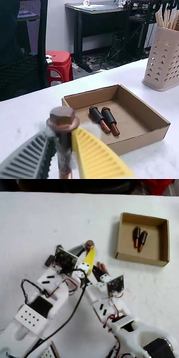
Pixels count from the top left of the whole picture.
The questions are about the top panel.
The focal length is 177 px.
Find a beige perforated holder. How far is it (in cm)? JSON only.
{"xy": [174, 55], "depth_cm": 42.0}
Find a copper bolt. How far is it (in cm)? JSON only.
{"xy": [62, 116], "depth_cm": 11.7}
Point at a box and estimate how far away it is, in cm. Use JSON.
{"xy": [140, 138], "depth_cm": 30.3}
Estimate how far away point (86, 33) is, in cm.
240.7
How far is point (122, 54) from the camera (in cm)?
237.3
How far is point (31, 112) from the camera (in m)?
0.425
